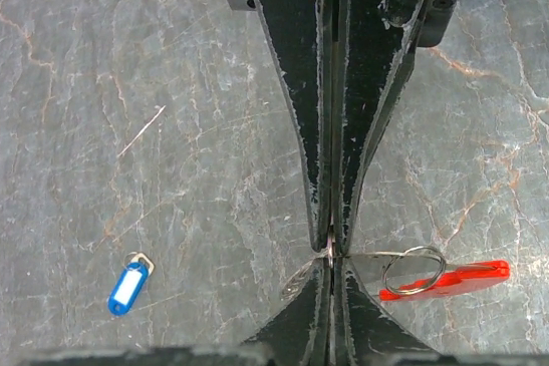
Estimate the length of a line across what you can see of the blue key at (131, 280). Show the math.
Actual size ≈ 5.4 cm
Edges: (113, 313), (145, 257)
Size in the image = √((145 - 113)² + (313 - 257)²) = 64 px
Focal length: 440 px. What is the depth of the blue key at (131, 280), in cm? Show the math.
Distance from the camera = focal length · actual size / size in the image = 440 · 5.4 / 64 = 37.1 cm
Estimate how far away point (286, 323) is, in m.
0.09
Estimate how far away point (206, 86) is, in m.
0.43
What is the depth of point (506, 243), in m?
0.32
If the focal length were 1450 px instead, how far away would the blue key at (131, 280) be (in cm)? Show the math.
Distance from the camera = focal length · actual size / size in the image = 1450 · 5.4 / 64 = 122.3 cm
